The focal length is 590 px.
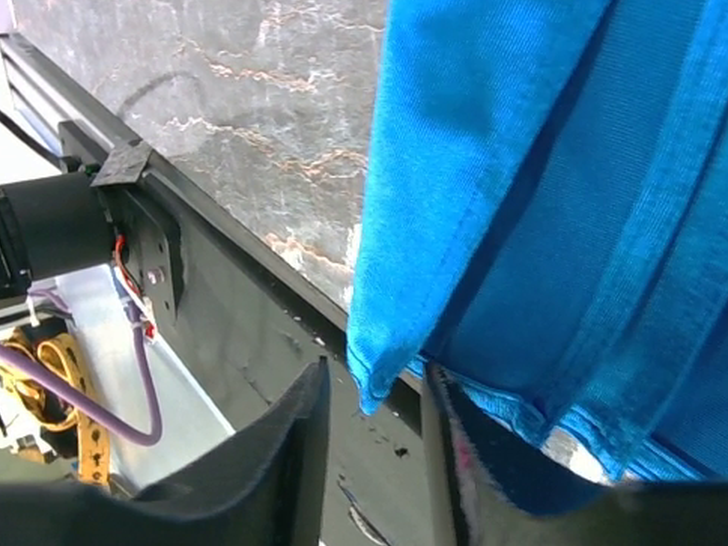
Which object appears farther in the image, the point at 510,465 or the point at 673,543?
the point at 510,465

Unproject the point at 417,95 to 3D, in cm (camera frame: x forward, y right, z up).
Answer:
(13.3, 1.2, 4.0)

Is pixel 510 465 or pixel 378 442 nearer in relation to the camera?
pixel 510 465

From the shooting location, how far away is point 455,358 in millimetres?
162

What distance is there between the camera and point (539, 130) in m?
0.12

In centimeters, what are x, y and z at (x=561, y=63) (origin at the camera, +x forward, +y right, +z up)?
(11.5, 3.9, 4.1)

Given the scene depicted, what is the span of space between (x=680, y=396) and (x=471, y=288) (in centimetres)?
5.3

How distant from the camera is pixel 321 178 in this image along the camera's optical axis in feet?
0.68

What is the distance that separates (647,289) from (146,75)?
0.28m

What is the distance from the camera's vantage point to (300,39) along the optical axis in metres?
0.20

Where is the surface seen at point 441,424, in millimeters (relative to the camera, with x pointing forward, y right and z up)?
(105, 14, -28)

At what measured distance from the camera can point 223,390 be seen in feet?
1.12

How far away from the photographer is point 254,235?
0.26m

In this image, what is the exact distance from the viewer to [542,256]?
0.13 meters

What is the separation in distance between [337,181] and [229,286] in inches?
4.76

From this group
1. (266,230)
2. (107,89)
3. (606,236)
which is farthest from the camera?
(107,89)

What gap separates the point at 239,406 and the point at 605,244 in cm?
25.3

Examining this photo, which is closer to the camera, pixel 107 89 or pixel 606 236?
pixel 606 236

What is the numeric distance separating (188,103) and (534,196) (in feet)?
0.65

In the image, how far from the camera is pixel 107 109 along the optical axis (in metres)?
0.39

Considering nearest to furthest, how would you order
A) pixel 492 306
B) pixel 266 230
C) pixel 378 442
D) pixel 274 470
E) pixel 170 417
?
pixel 274 470 < pixel 492 306 < pixel 378 442 < pixel 266 230 < pixel 170 417

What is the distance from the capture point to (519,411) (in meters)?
0.15

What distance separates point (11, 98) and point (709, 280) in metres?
0.69
